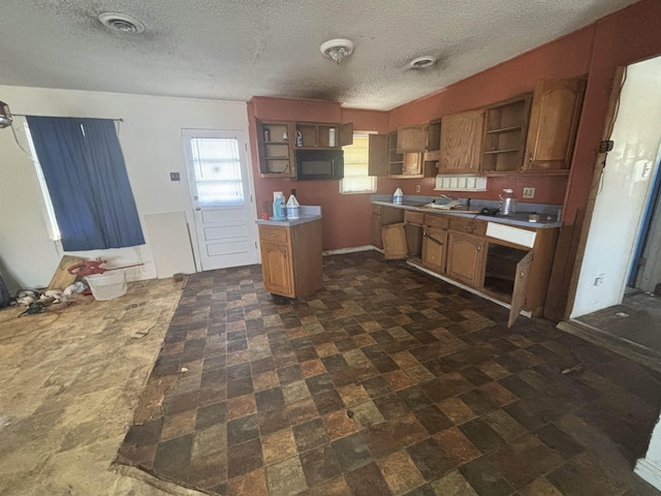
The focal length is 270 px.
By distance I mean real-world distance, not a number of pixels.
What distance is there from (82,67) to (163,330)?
110 inches

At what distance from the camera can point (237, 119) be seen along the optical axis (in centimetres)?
414

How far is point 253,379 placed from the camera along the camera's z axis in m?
1.97

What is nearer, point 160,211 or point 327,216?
point 160,211

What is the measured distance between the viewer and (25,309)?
3.16 m

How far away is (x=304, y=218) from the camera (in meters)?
3.21

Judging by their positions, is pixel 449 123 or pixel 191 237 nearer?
pixel 449 123

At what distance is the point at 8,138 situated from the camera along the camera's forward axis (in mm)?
3246

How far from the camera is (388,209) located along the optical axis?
480cm

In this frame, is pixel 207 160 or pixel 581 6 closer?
pixel 581 6

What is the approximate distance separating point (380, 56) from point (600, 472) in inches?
134

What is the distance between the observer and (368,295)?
3.29 m

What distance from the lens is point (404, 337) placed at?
2.41 m

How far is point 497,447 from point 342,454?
0.83 meters

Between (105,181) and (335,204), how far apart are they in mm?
3391

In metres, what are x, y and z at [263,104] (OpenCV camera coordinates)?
(-0.98, -2.11, 3.92)

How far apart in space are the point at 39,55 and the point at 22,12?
82 cm

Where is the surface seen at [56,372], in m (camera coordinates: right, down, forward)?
(-2.17, 0.98, 2.11)

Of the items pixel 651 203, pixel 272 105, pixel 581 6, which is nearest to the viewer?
pixel 581 6

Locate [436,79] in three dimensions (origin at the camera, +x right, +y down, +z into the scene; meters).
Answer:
(1.35, -2.15, 3.38)

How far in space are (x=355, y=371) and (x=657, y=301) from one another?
11.0ft

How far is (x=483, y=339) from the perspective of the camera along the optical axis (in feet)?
7.71

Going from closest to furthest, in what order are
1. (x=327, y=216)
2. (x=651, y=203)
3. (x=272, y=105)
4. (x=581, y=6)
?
(x=581, y=6) < (x=651, y=203) < (x=272, y=105) < (x=327, y=216)
